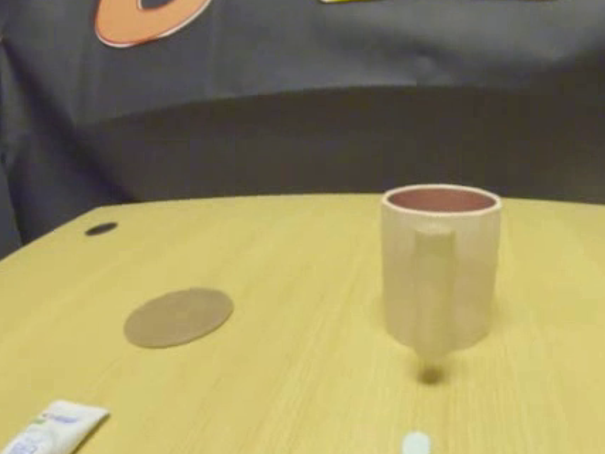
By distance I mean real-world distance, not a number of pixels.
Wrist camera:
<question>What is the Euclidean distance between the spot at <543, 297> and the spot at <193, 12>?</question>
<answer>74.4cm</answer>
<question>camera to the spot at <238, 361> distance pls</question>
<answer>27.9cm</answer>
<question>Can you tell how far the spot at <335, 163> is from the camera?</question>
<answer>68.7cm</answer>
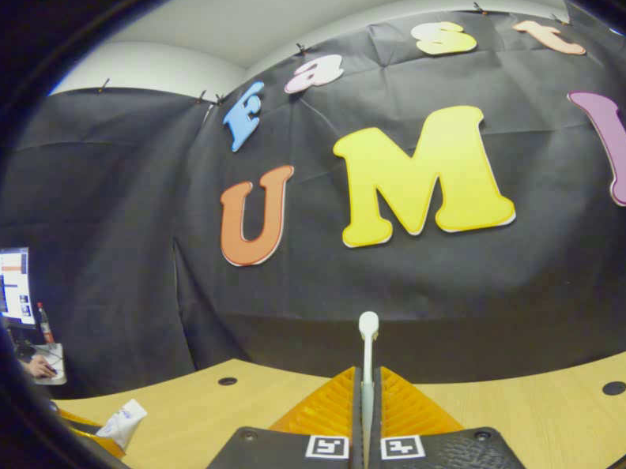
<question>What is the Euclidean distance between the spot at <394, 328> and the spot at <204, 292>?</question>
<answer>68.3cm</answer>
<question>camera to the spot at <180, 268> distance pls</question>
<answer>93.3cm</answer>
<question>Can you tell how far the spot at <441, 104> is from the camera?</question>
<answer>45.5cm</answer>
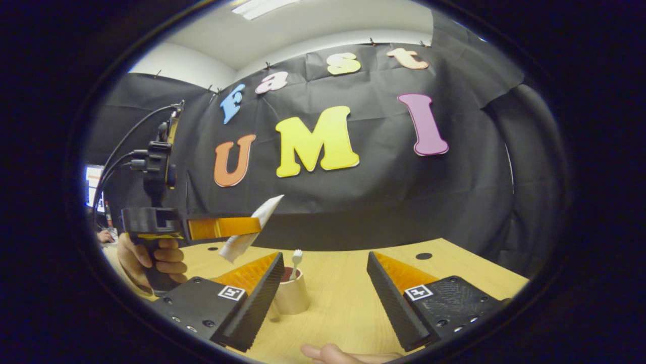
<question>What is the Euclidean distance between the spot at <360, 212> and the spot at <262, 119>?</question>
<answer>73.5cm</answer>
<question>camera to the spot at <356, 76> distance pls</question>
<answer>63.7cm</answer>
<question>Can you tell how far the spot at <365, 284> is from the camera?</question>
<answer>29.5cm</answer>
